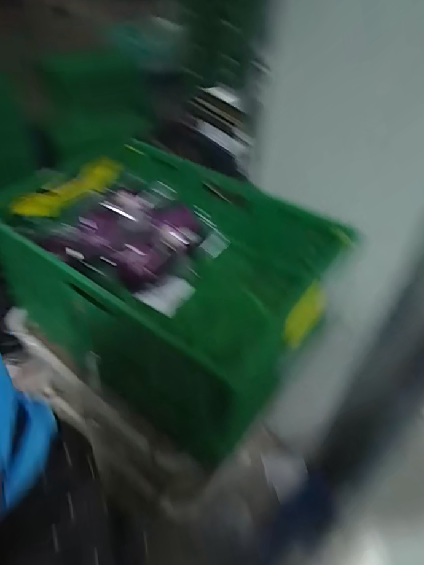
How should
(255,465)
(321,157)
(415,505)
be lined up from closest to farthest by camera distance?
(415,505), (321,157), (255,465)

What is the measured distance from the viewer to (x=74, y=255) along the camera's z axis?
2.654 feet

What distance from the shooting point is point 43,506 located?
10.30 inches

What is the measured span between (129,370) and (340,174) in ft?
2.37

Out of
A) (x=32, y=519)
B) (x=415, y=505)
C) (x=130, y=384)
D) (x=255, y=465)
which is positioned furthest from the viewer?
(x=255, y=465)

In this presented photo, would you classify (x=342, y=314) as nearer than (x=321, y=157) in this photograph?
Yes

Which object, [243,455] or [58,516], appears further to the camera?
[243,455]

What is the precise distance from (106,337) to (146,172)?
494 mm

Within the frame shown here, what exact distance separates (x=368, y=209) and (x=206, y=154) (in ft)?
2.08

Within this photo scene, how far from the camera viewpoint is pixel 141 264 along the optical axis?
78.2 centimetres

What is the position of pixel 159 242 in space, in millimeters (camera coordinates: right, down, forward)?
(-112, -85, 820)

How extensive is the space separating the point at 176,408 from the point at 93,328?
222 mm

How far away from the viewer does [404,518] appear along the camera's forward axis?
494 millimetres

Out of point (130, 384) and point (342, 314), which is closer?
point (130, 384)

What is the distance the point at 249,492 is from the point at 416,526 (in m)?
0.92

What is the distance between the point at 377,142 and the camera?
0.94 meters

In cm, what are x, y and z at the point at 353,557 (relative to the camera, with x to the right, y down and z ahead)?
(14.8, 29.0, 40.3)

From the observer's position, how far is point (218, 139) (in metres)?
1.37

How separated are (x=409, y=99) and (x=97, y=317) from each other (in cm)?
82.1

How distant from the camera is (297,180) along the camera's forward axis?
1035mm

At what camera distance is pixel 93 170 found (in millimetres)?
929

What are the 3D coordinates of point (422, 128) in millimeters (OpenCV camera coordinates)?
(490, -360, 892)

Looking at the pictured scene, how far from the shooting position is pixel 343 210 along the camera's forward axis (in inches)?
42.47
